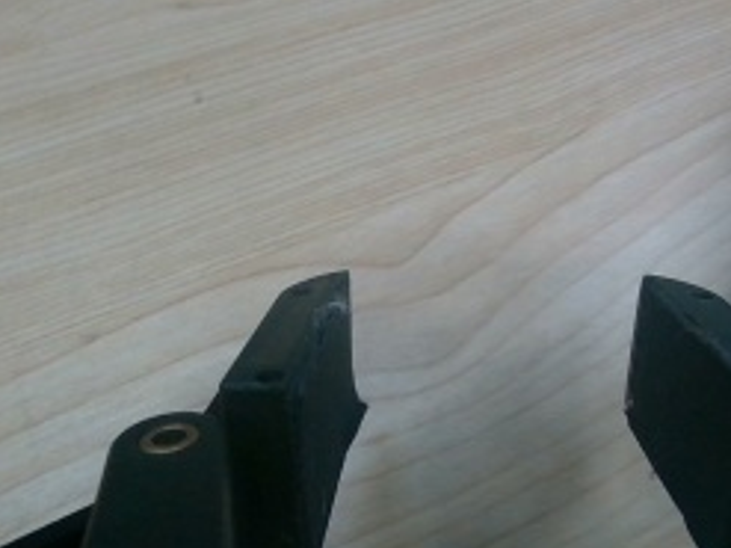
[request] Pick the farther one: point (x=578, y=143) or point (x=608, y=374).
[reply] point (x=578, y=143)
[request] How far away does point (x=365, y=374) sit from the point where this was shot?
[reply] 12.8 centimetres
[request] By how much does the camera's distance to point (x=560, y=291) exceed its distance to point (x=513, y=531)?
[reply] 2.4 centimetres
[request] Can you see whether point (x=99, y=105) or point (x=439, y=525) is farther from the camera?
[reply] point (x=99, y=105)
[request] If you stretched a string from point (x=513, y=531) straight to point (x=560, y=291), how long would it be?
[reply] 5.0 centimetres
[request] what is distance between point (x=439, y=525) and point (x=578, y=143)
[reply] 9.5 centimetres
